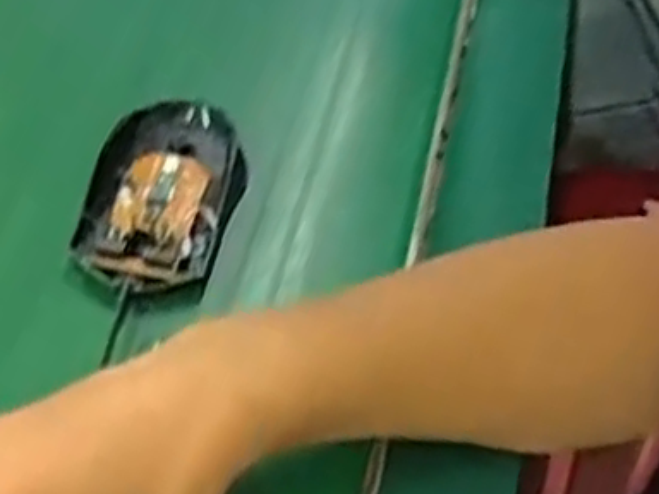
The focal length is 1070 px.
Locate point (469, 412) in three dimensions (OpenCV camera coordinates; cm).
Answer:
(5.0, 5.9, 38.5)

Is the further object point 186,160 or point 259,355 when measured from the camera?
point 186,160

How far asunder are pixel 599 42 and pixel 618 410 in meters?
0.505

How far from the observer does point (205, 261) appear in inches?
18.15

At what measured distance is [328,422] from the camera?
352 millimetres

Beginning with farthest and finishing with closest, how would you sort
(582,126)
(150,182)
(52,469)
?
1. (582,126)
2. (150,182)
3. (52,469)

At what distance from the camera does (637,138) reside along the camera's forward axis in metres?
0.898

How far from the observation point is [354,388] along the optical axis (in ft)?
1.172

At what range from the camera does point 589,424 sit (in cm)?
41.2

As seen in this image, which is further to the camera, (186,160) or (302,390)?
(186,160)

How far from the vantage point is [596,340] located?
414 millimetres

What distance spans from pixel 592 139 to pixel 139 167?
0.516 m

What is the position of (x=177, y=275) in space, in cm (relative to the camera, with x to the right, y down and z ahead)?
(-6.4, 1.2, 44.5)

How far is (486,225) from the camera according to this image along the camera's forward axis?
0.844m

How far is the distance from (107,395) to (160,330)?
4.87 inches

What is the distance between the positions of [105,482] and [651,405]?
0.220 meters

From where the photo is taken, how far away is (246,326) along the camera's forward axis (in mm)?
351

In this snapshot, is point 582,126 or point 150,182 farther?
point 582,126

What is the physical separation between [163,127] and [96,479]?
0.773 feet

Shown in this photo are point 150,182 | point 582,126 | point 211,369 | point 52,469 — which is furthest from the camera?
point 582,126

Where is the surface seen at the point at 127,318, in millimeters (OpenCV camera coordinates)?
(-83, 29, 438)

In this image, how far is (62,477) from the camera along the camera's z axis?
302 millimetres

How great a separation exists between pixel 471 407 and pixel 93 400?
14.0 cm
